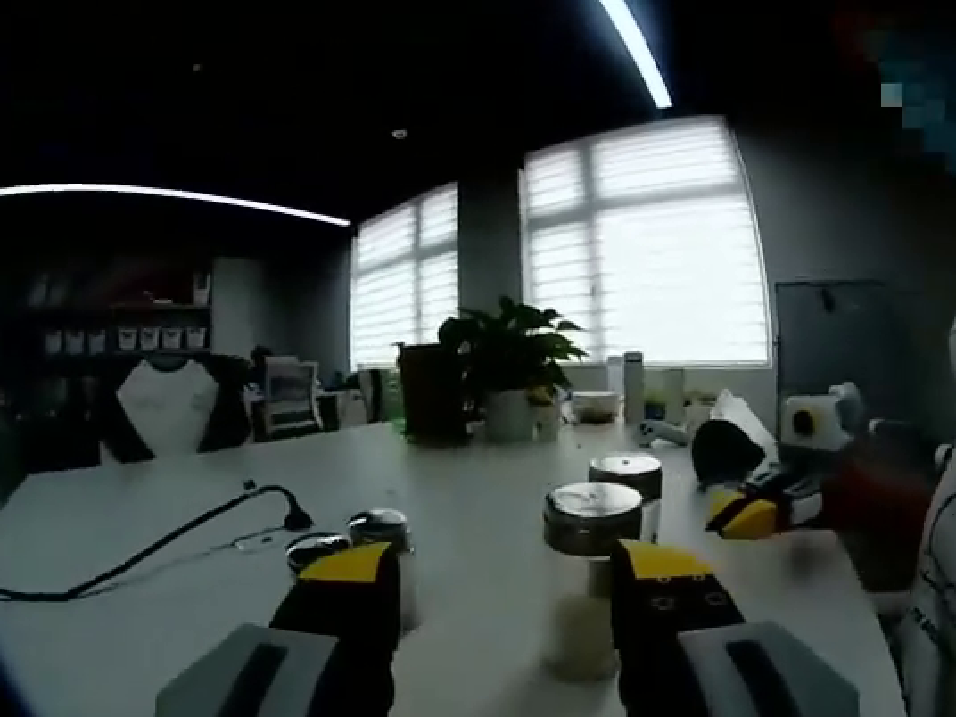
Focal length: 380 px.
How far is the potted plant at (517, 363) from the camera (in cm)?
100.0
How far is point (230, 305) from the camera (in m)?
3.952
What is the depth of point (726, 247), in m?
2.013
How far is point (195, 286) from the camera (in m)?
3.493
